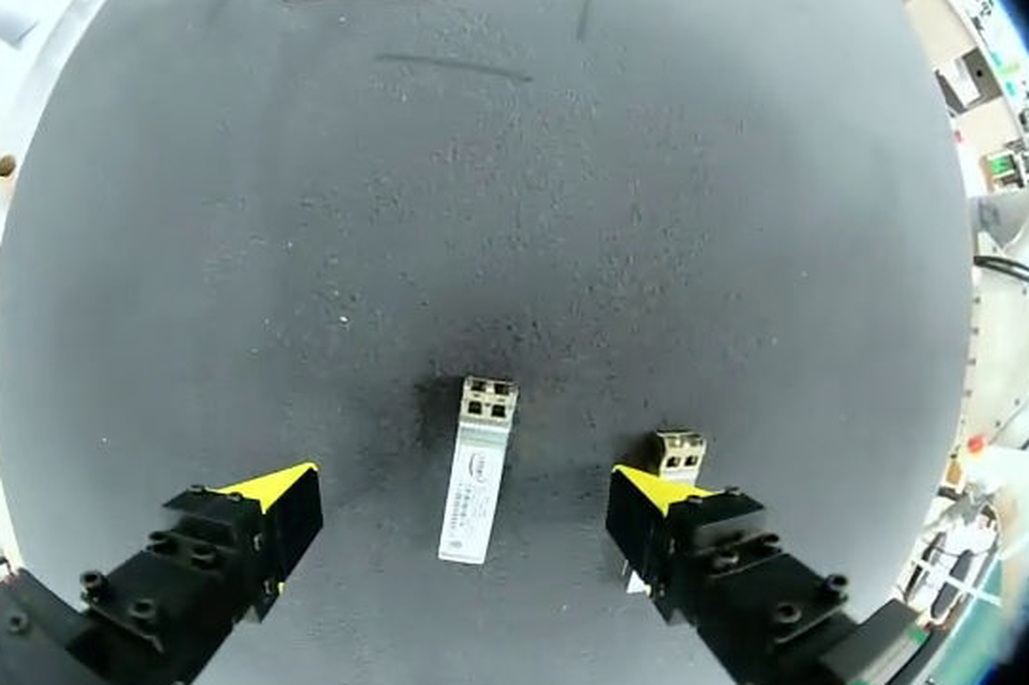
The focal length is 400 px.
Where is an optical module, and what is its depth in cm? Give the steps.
Location: (475, 469)
Opposite edges: (453, 468), (502, 475)
Size in the image = √((502 − 453)² + (475 − 468)²) = 49 px
True size ≈ 1.4 cm
Depth = focal length × true size ÷ size in the image = 400 × 1.4 ÷ 49 = 11.4 cm
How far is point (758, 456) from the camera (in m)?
0.11
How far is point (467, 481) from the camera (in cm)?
10.5
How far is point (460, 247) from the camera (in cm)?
11.4
